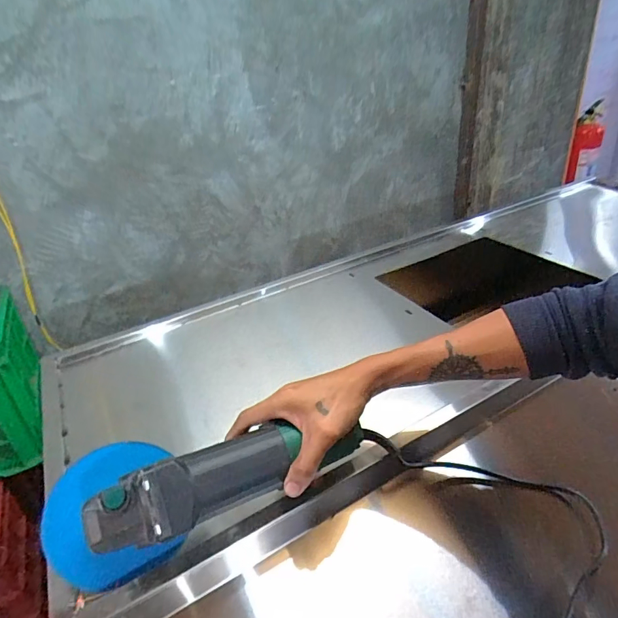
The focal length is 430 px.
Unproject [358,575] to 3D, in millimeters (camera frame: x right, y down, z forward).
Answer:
(52, 280, 442)

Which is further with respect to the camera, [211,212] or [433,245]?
[211,212]

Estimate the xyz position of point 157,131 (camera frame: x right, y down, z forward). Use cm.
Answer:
(-39.0, -46.2, 115.1)

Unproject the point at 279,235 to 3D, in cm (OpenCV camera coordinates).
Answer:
(-9.3, -24.4, 143.1)

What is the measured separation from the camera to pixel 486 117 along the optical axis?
1519 millimetres

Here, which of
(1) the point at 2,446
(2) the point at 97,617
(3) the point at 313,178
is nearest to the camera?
(2) the point at 97,617

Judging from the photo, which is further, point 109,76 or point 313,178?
point 313,178

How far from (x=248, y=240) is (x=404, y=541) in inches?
42.60

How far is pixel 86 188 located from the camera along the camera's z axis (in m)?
1.122

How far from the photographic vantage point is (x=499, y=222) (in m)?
1.007

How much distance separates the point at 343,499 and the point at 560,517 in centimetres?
26.2

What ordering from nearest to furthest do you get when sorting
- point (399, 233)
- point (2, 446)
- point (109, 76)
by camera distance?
point (2, 446), point (109, 76), point (399, 233)

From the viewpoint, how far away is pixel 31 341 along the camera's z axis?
3.579 ft

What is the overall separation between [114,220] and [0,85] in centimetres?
34.7

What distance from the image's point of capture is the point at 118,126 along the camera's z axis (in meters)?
1.111

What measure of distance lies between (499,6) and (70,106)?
1296 millimetres

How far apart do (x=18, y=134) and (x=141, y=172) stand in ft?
0.856

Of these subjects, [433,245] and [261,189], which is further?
[261,189]

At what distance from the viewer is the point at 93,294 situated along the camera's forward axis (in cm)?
121.2

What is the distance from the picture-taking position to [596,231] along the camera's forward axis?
39.58 inches

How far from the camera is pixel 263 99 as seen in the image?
122.6 cm

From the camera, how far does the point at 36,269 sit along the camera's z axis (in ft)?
3.715

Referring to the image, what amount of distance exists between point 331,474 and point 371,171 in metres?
1.222
